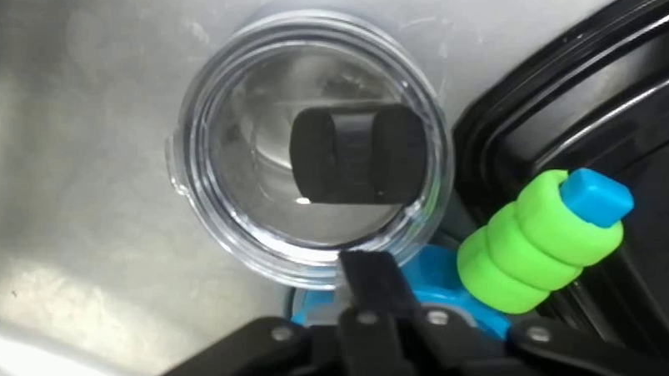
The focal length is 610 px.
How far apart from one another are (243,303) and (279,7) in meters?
0.17

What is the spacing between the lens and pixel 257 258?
221 mm

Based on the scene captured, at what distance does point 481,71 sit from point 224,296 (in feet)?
0.60

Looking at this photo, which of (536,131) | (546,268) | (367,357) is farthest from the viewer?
(536,131)

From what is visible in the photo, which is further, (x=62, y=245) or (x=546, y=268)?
(x=62, y=245)

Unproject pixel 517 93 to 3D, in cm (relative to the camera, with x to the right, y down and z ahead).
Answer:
(8.4, -4.4, 30.1)

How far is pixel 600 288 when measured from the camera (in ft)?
0.94

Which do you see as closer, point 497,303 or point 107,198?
point 497,303

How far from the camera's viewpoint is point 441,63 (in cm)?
30.5

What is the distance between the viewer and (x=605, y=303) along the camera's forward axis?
0.29m

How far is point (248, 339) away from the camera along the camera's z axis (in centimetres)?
11.5

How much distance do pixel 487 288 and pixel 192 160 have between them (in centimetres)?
13.2

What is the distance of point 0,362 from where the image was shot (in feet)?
1.09

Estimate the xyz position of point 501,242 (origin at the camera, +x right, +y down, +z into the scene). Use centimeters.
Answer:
(6.6, 2.2, 25.4)

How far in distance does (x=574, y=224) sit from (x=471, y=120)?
3.48 inches

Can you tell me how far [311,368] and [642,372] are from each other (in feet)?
0.19

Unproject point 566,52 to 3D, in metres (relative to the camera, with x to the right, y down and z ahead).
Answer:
(0.103, -0.061, 0.294)

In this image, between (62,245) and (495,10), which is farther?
(62,245)

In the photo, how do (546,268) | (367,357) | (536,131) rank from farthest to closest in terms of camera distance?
(536,131) → (546,268) → (367,357)

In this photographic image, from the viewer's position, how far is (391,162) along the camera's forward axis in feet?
0.66

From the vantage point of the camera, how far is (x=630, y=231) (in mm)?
276

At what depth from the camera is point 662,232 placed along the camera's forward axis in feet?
0.91

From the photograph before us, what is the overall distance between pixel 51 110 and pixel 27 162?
0.03 metres
